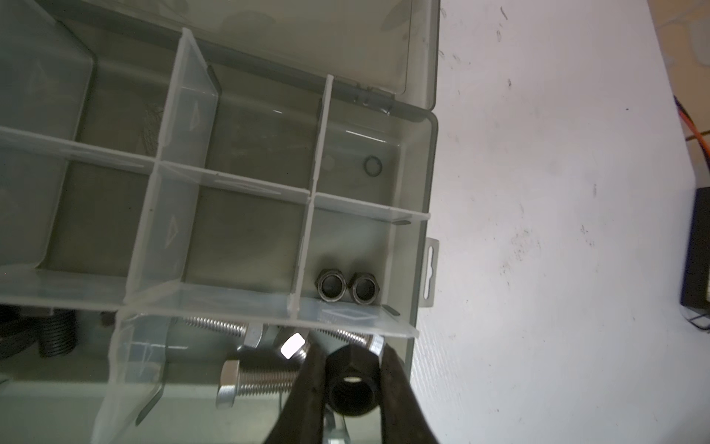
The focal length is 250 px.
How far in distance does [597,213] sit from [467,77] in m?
0.196

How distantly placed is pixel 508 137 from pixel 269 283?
0.248 m

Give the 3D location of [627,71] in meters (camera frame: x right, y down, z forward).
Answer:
(0.317, -0.163, 0.287)

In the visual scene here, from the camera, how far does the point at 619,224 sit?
27.0 centimetres

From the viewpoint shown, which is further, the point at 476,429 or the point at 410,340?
the point at 476,429

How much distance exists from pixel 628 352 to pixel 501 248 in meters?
0.191

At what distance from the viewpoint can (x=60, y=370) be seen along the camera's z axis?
14.2cm

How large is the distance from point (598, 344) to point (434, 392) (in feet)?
0.627

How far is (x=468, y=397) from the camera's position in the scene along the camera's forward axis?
21.4 cm

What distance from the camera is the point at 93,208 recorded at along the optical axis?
0.493 ft

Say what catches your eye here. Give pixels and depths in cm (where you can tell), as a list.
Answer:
- organiser box (422, 184)
- bolts (257, 378): 15.5 cm

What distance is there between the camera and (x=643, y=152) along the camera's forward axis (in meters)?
0.286

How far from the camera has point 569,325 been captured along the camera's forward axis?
24.6 cm

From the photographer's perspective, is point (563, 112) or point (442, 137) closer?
point (442, 137)

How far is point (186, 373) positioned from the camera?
158 millimetres

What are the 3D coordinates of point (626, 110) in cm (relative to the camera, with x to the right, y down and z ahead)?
(31.1, -11.9, 28.3)

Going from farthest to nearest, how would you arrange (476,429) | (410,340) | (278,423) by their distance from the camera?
(476,429) → (410,340) → (278,423)

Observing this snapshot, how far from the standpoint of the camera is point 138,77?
159 millimetres
